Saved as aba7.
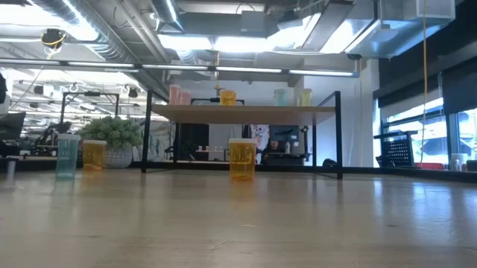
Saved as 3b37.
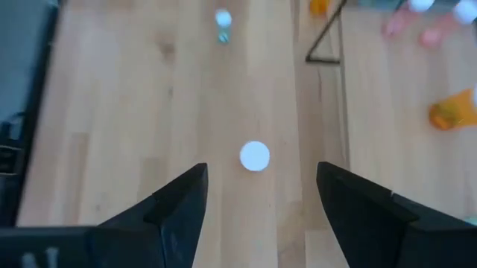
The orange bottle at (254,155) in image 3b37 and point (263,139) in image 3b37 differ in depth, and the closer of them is the orange bottle at (254,155) in image 3b37.
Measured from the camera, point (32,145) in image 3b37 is 413 millimetres away.
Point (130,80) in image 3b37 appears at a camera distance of 454 millimetres.
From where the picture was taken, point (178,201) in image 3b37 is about 69 millimetres away.
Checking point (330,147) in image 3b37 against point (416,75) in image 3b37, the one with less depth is point (416,75) in image 3b37.
